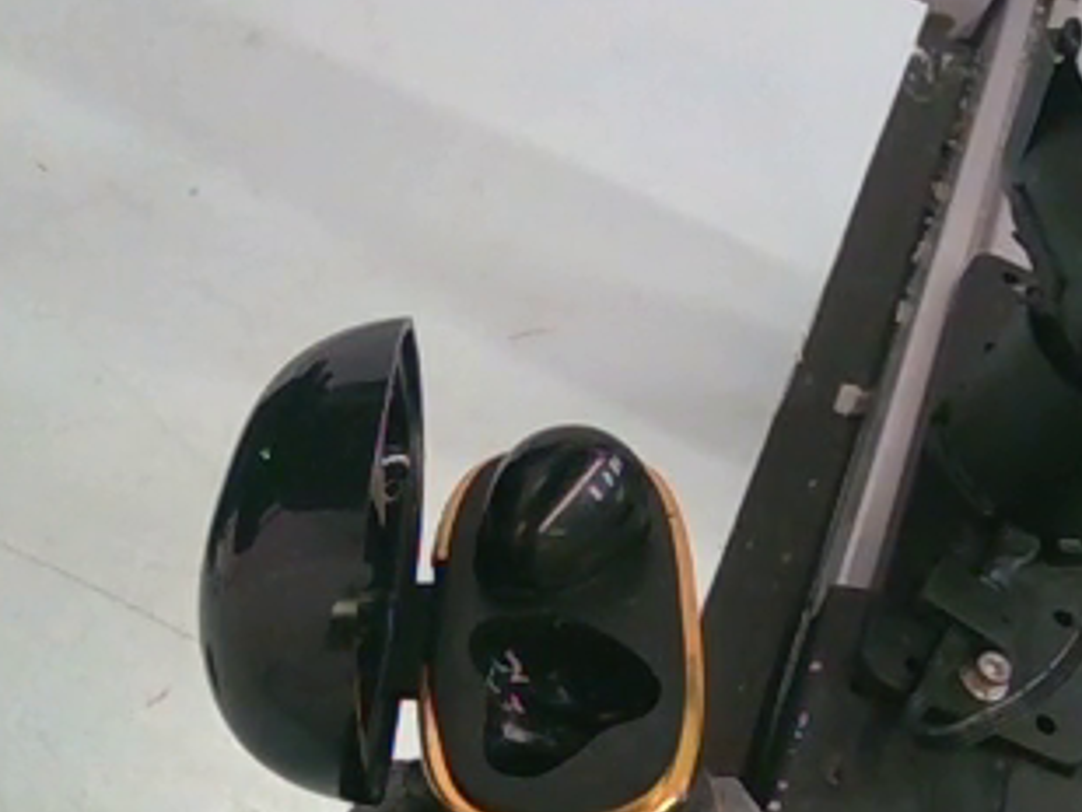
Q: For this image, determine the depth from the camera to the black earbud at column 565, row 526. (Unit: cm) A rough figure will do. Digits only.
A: 13
